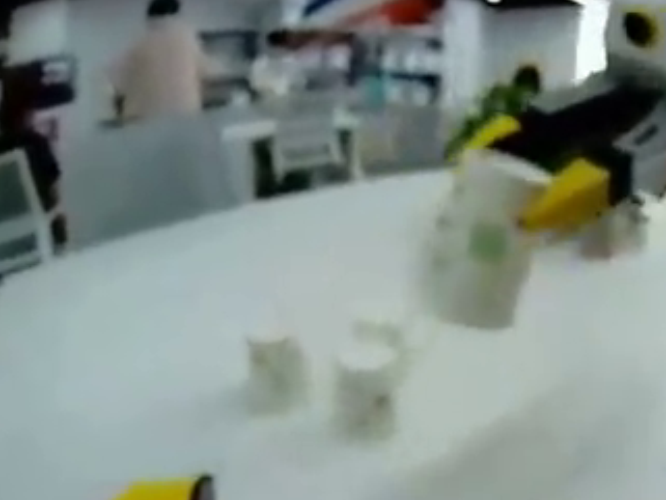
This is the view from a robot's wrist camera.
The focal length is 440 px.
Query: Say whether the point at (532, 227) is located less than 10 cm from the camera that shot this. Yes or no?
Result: No
